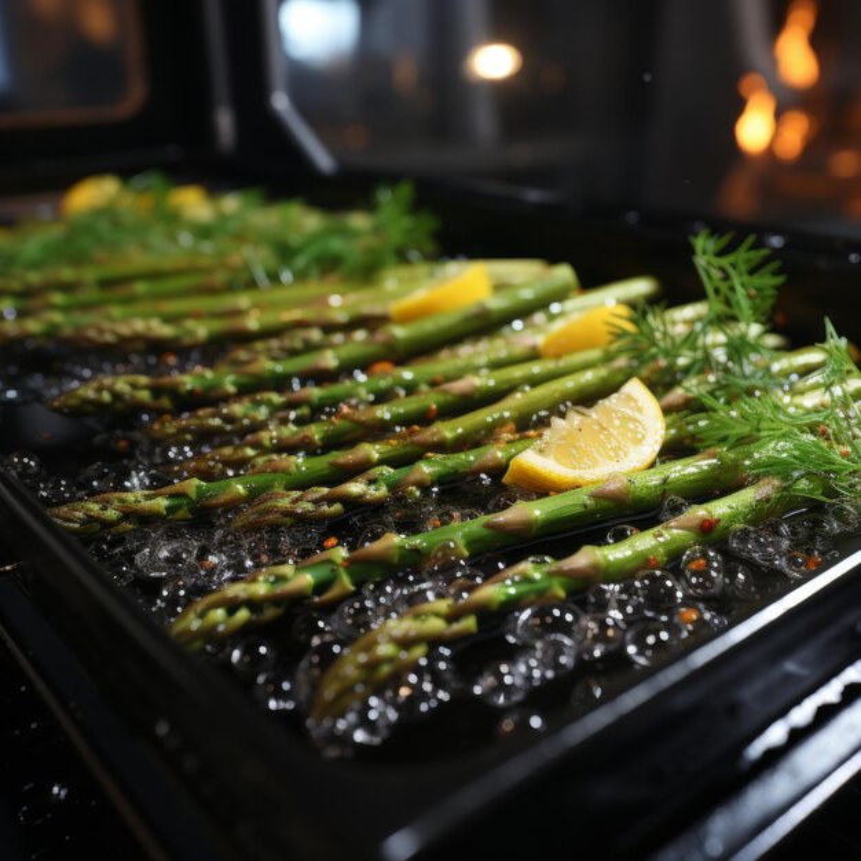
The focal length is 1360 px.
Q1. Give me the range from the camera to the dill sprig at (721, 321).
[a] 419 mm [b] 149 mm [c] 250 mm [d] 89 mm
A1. [a] 419 mm

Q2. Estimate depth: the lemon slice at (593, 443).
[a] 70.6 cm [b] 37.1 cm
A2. [b] 37.1 cm

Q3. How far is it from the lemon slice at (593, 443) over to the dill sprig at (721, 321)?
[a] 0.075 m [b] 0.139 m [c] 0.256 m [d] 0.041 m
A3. [a] 0.075 m

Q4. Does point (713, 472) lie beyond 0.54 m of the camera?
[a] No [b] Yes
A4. [a] No

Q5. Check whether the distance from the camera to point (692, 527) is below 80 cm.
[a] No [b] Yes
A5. [b] Yes

